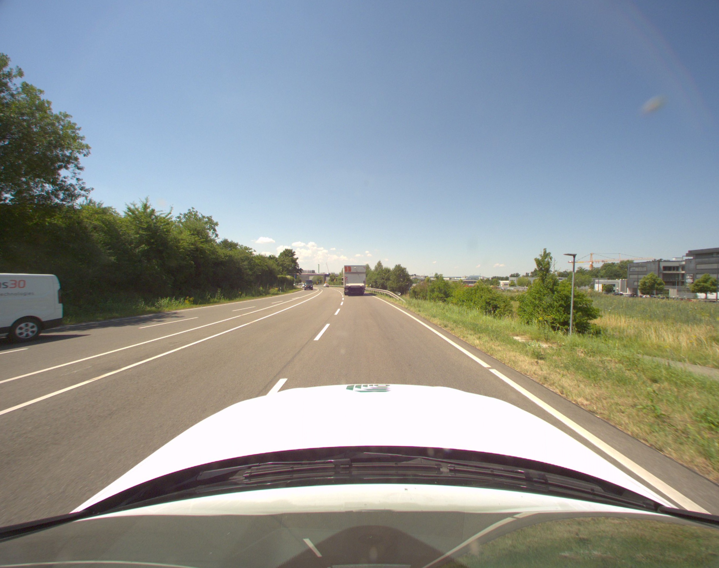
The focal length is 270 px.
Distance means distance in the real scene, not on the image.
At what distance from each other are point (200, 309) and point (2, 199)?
949 cm

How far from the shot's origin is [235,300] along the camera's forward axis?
26.3 metres

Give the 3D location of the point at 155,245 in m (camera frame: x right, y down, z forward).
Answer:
(-16.77, -2.95, 21.59)

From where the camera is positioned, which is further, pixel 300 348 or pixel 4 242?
pixel 4 242

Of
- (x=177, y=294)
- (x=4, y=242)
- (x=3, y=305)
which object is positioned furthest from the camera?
(x=177, y=294)

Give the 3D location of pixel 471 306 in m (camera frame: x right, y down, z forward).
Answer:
(12.55, 2.72, 31.48)

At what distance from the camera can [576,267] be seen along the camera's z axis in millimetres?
15780

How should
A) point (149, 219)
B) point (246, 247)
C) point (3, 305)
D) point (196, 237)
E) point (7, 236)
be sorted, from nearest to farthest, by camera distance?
point (3, 305)
point (7, 236)
point (149, 219)
point (196, 237)
point (246, 247)

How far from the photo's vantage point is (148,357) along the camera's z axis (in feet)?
19.4

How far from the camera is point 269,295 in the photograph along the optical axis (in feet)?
124

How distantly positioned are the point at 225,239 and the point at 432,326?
122ft

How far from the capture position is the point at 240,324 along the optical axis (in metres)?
10.6

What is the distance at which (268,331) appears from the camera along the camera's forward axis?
8.70 m

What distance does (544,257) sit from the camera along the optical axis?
19.1m

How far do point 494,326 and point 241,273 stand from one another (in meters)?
33.9

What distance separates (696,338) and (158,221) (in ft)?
115

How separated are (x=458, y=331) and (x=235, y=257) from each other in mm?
30445

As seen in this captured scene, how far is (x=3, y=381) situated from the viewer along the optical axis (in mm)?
4396

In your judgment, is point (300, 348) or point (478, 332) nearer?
point (300, 348)

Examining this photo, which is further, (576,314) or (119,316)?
(576,314)

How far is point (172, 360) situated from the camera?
5580 mm

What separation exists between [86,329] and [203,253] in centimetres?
1886

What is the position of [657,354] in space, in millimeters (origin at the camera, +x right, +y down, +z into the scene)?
(12750, 3075, 11717)
